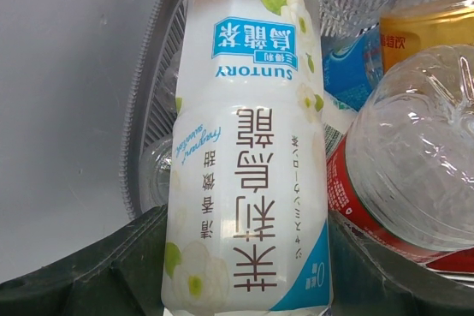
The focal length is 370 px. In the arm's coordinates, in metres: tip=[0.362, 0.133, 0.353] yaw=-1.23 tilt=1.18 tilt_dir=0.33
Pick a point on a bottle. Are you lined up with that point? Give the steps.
Bottle: pixel (246, 277)
Spot straight below the gripper: (249, 215)
Gap right in the image ≈ 0.001 m
Gap up in the image ≈ -0.025 m
Image right, in the arm's axes = (cos(yaw), sin(yaw)) = (cos(-1.23), sin(-1.23)) = (0.334, -0.942)
Image up, in the arm's axes = (-sin(yaw), cos(yaw)) = (0.942, 0.334)
Move = gap right · image right + gap up · image up = 0.001 · (0.334, -0.942) + (-0.025) · (0.942, 0.334) = (-0.023, -0.009) m
New position = tip + move = (0.362, 0.133) + (-0.023, -0.009) = (0.339, 0.124) m
Length of the move = √((-0.023)² + (-0.009)²) = 0.025 m
Lined up (within 0.02 m)? 0.025 ≥ 0.02, so no
